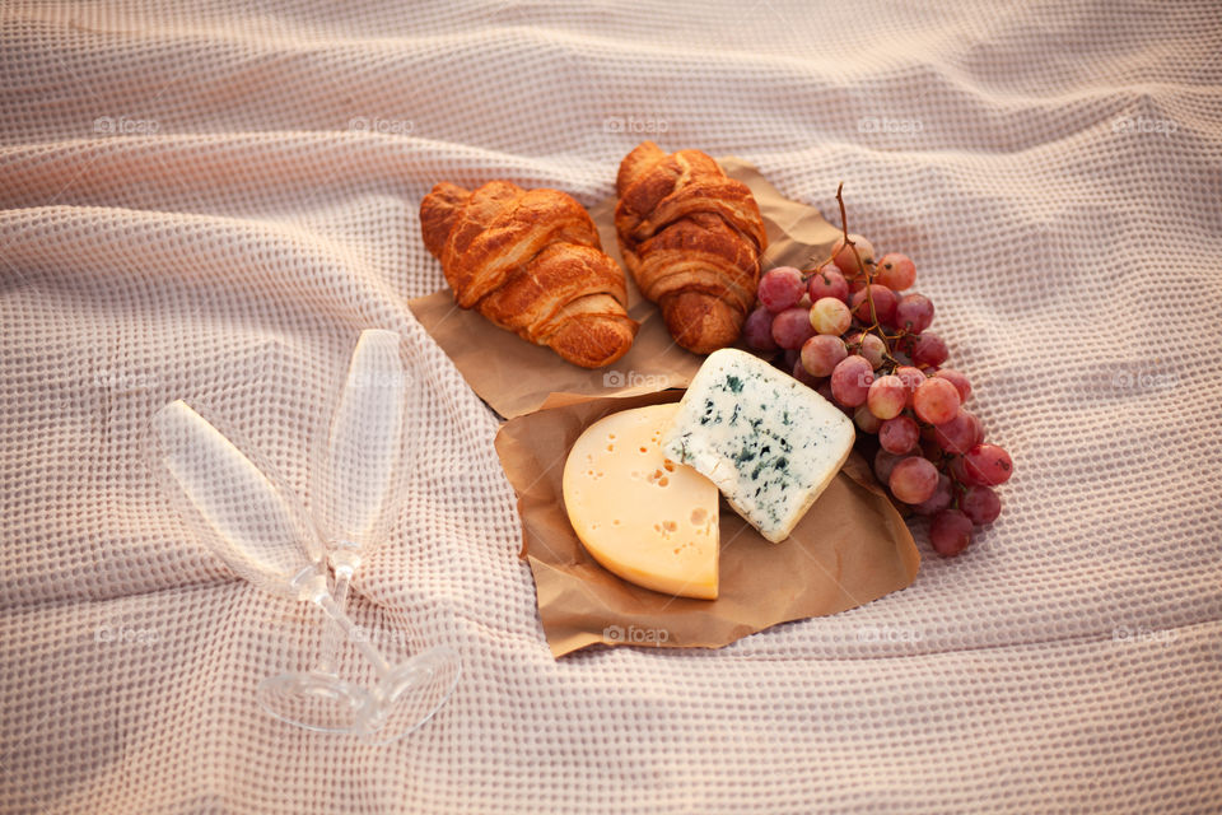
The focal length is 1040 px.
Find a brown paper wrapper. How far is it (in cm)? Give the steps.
Location: (653, 345)
Edge pixels: (470, 380), (833, 227)
Size in pixels = √((833 − 470)² + (380 − 227)²) = 394 px
Actual size ≈ 23.8 cm
Distance = focal length × actual size / size in pixels = 1040 × 23.8 / 394 = 62.8 cm
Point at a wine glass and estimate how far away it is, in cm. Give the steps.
Location: (358, 532)
Edge pixels: (350, 727), (373, 330)
Size in pixels = √((373 − 350)² + (727 − 330)²) = 398 px
Actual size ≈ 19.1 cm
Distance = focal length × actual size / size in pixels = 1040 × 19.1 / 398 = 49.9 cm
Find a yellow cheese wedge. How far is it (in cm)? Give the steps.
Location: (643, 506)
Edge pixels: (592, 424), (699, 597)
Size in pixels = √((699 − 592)² + (597 − 424)²) = 203 px
Actual size ≈ 10.8 cm
Distance = focal length × actual size / size in pixels = 1040 × 10.8 / 203 = 55.3 cm
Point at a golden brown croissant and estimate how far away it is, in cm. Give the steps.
Location: (530, 268)
Edge pixels: (430, 194), (632, 341)
Size in pixels = √((632 − 430)² + (341 − 194)²) = 250 px
Actual size ≈ 14.5 cm
Distance = focal length × actual size / size in pixels = 1040 × 14.5 / 250 = 60.3 cm
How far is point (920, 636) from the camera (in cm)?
53.0
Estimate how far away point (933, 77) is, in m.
0.715
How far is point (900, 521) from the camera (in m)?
0.560
